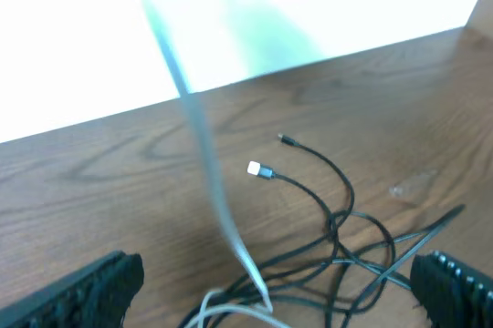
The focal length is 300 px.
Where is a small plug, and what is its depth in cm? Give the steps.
Location: (257, 169)
Edges: (248, 166), (274, 175)
Apparent size = sqrt((274 - 248)^2 + (175 - 166)^2) = 28 px
Actual size ≈ 3.7 cm
Depth = focal length * actual size / apparent size = 300 * 3.7 / 28 = 39.6 cm
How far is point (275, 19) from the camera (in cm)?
47.1
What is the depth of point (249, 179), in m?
0.38
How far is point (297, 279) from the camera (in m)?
0.30
